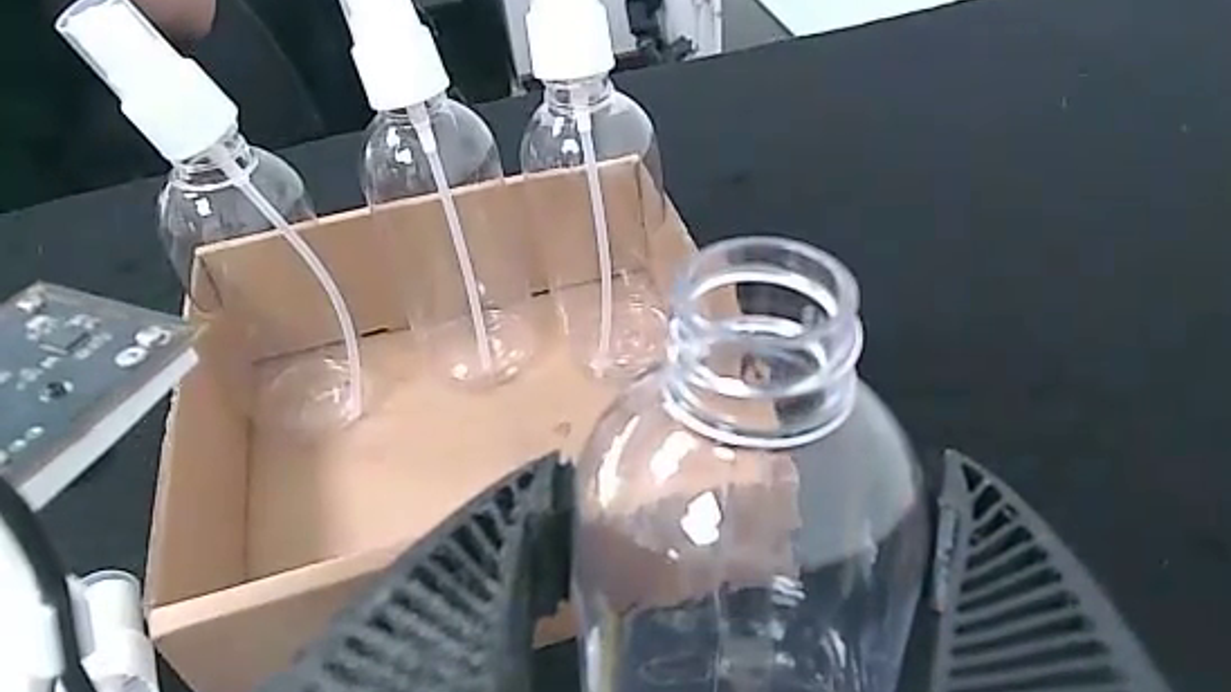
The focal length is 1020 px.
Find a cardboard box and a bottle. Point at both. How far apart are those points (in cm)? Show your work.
Cardboard box: at (277, 524), depth ≈ 29.7 cm
Bottle: at (587, 126), depth ≈ 29.4 cm
Difference in the image plane ≈ 14.6 cm
Depth difference = 29.7 - 29.4 = 0.3 cm
Total distance = sqrt(difference in the image plane^2 + depth difference^2) = sqrt(14.6^2 + 0.3^2) = 14.6 cm
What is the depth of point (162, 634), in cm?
22.3
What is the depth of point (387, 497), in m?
0.299
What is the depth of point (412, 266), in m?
0.312
